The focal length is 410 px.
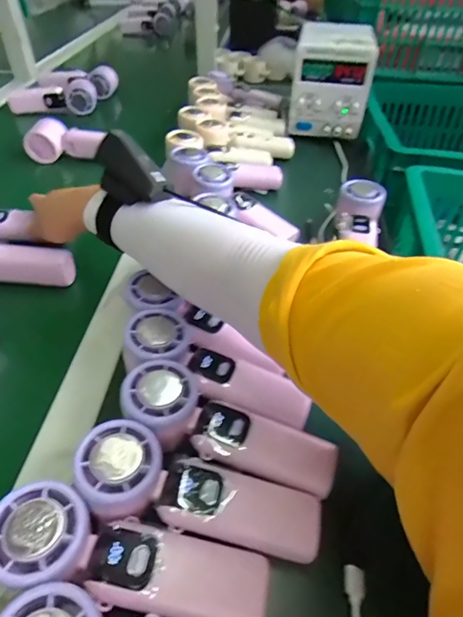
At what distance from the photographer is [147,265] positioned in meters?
0.353

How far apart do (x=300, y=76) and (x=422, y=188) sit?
301 mm

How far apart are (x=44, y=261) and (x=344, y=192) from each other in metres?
0.373

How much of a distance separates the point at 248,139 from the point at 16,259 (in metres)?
0.431

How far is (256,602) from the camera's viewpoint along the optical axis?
0.241 metres

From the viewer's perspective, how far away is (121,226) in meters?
0.359

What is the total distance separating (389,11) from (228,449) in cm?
117.7

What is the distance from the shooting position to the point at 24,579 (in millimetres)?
217

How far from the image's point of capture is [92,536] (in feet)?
0.832

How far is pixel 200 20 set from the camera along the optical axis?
3.015 feet

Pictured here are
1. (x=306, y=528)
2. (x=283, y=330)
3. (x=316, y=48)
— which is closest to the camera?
(x=283, y=330)

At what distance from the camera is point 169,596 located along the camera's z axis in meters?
0.239

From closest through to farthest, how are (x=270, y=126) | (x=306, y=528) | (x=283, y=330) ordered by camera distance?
(x=283, y=330) → (x=306, y=528) → (x=270, y=126)

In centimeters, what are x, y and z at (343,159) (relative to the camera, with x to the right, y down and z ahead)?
(19.8, -26.4, 72.0)

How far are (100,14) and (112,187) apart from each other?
2069mm

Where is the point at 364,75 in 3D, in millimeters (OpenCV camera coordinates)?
(233, -409, 712)

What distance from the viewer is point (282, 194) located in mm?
639

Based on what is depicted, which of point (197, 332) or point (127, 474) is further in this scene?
point (197, 332)

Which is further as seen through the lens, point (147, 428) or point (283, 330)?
point (147, 428)

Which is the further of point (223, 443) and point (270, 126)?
point (270, 126)

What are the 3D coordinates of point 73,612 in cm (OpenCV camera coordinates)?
(-8.2, 15.7, 21.0)

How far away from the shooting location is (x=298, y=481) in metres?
0.290

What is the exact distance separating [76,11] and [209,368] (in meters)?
2.299
